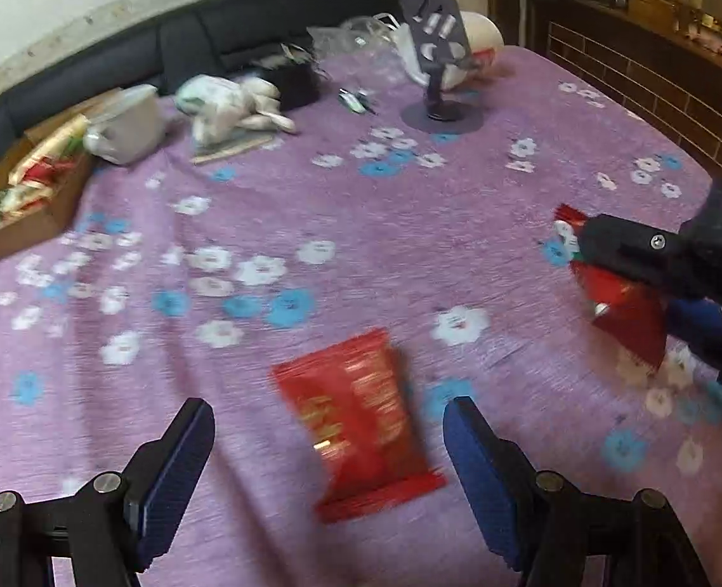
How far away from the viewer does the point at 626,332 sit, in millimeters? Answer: 111
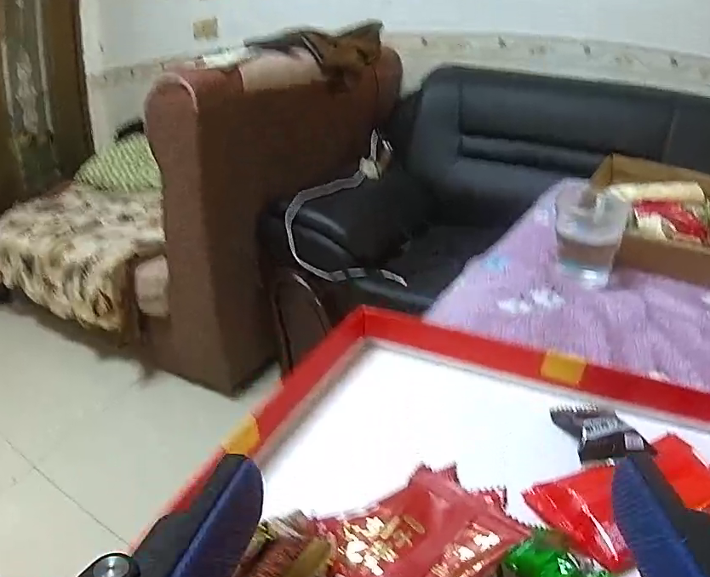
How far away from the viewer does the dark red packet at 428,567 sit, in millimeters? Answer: 156
